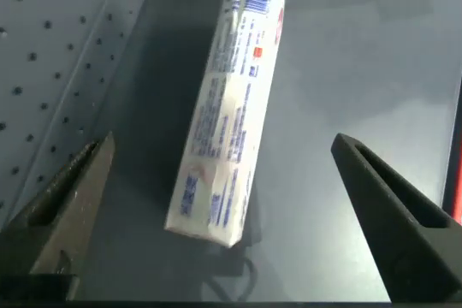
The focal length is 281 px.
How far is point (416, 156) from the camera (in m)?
0.199
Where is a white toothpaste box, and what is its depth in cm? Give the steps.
Location: (226, 128)
Edges: (195, 108), (263, 125)
Apparent size = √((263 - 195)² + (125 - 108)²) = 70 px
Physical size ≈ 4.1 cm
Distance from the camera = focal length × physical size / apparent size = 281 × 4.1 / 70 = 16.5 cm
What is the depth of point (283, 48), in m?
0.234
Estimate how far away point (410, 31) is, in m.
0.218
